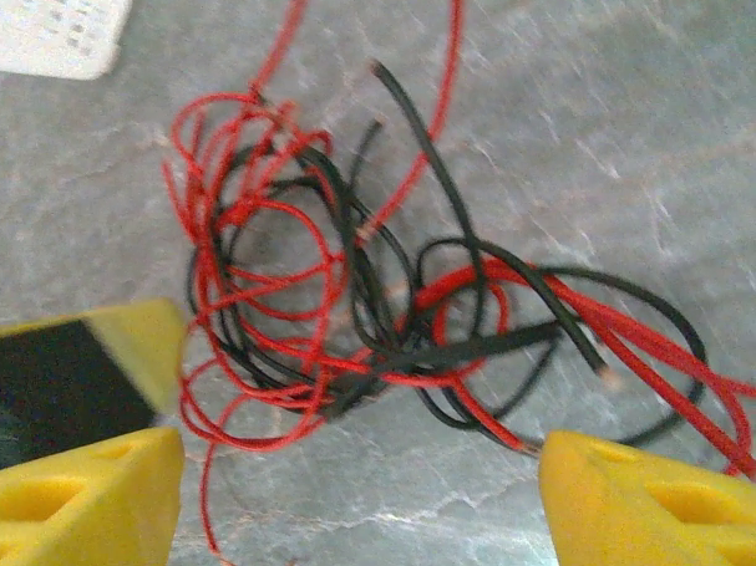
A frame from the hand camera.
Getting the fingertips onto the white perforated plastic basket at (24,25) requires moving 0.175 m left, 0.078 m up and 0.210 m forward.
